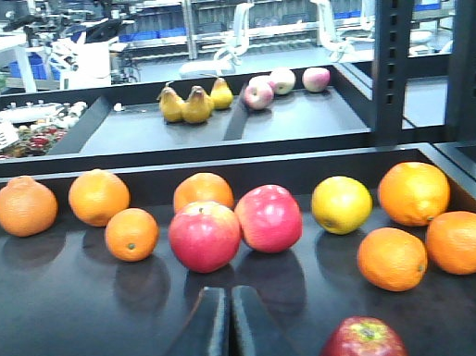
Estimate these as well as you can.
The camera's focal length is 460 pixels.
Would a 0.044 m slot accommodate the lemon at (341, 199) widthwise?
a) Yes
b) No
b

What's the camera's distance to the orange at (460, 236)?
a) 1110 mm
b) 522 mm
b

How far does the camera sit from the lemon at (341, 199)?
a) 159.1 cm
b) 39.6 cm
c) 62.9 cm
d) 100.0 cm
c

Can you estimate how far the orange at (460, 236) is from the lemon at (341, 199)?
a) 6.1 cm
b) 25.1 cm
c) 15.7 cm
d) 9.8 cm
c

